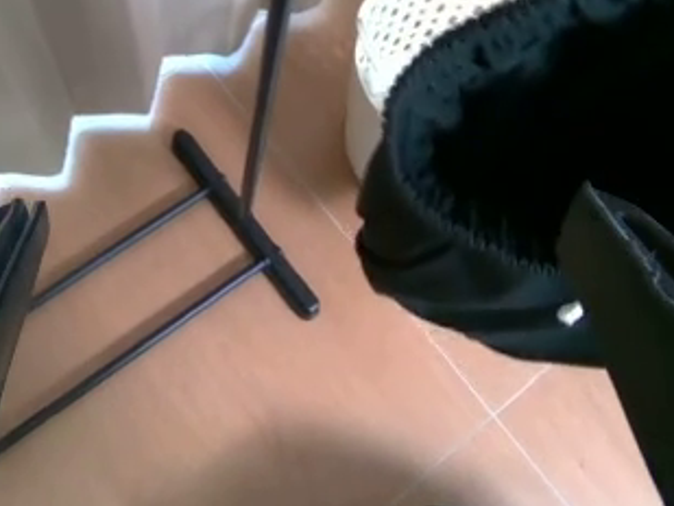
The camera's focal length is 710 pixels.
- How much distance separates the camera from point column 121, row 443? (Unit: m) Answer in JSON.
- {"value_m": 1.063}
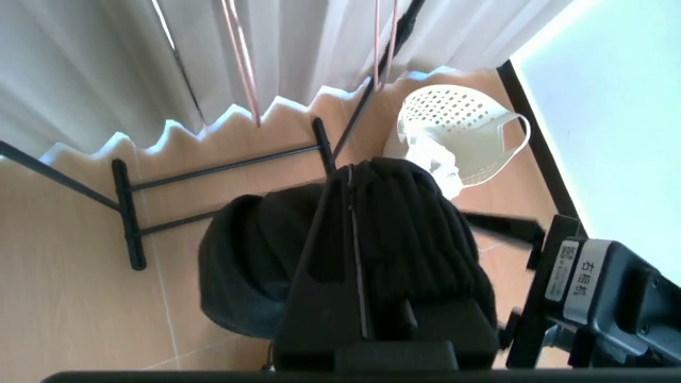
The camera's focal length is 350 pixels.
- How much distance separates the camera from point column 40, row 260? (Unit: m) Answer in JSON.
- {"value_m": 1.099}
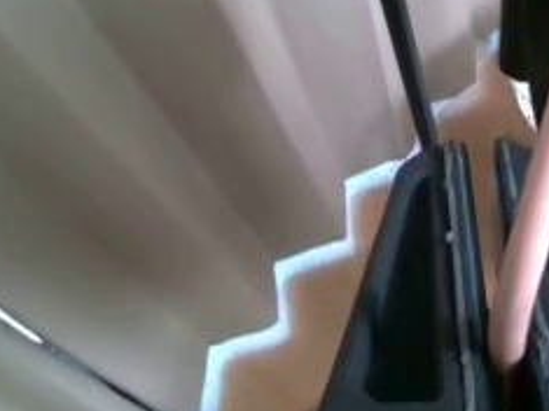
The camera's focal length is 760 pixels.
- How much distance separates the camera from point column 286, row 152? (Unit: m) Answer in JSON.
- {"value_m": 1.092}
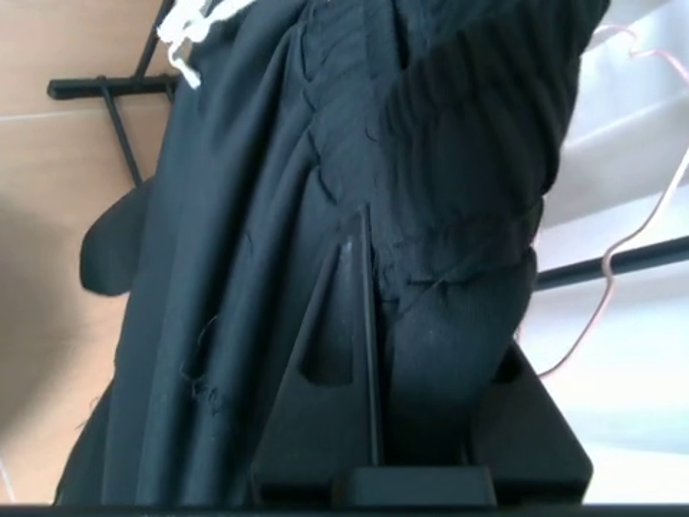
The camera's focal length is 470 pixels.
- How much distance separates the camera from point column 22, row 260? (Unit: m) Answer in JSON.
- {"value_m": 0.970}
